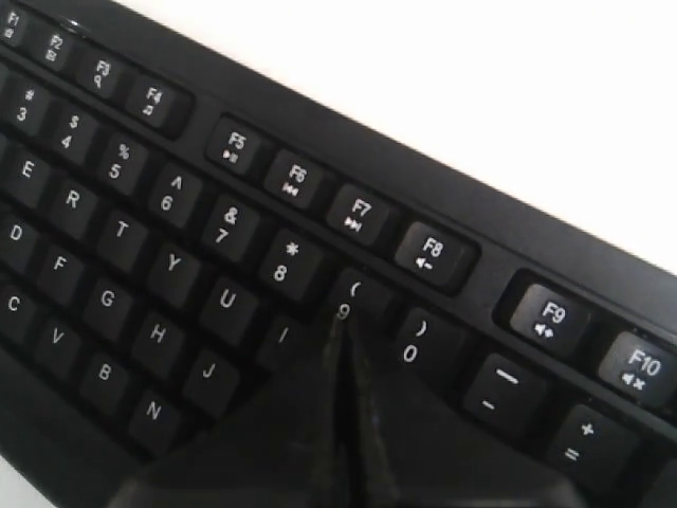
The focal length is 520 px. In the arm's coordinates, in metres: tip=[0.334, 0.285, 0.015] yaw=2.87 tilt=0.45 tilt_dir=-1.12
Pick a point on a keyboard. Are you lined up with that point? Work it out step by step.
Keyboard: at (191, 209)
Spot straight below the gripper: (352, 371)
Gap right in the picture ≈ -0.046 m
Gap up in the picture ≈ 0.039 m
Picture right, in the arm's axes = (cos(yaw), sin(yaw)) = (cos(2.87), sin(2.87)) = (-0.963, 0.268)
Picture up, in the arm's axes = (-sin(yaw), cos(yaw)) = (-0.268, -0.963)
Move = gap right · picture right + gap up · picture up = -0.046 · (-0.963, 0.268) + 0.039 · (-0.268, -0.963) = (0.034, -0.050) m
Goal = tip + move = (0.334, 0.285) + (0.034, -0.050) = (0.368, 0.235) m
Length of the move = √(0.034² + (-0.050)²) = 0.060 m
Lined up (within 0.02 m)? 0.060 ≥ 0.02, so no
